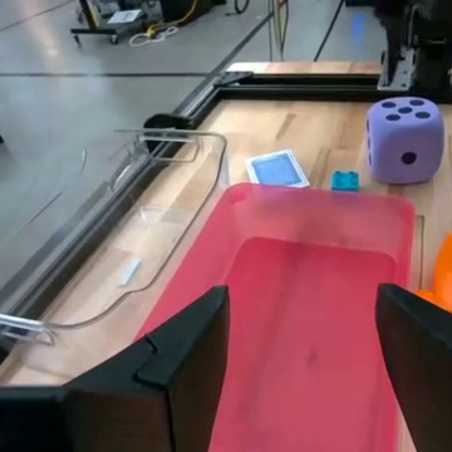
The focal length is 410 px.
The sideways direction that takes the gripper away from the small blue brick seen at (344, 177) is left.
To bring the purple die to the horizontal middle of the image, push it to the left.
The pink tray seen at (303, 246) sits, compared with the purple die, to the left in the photo.
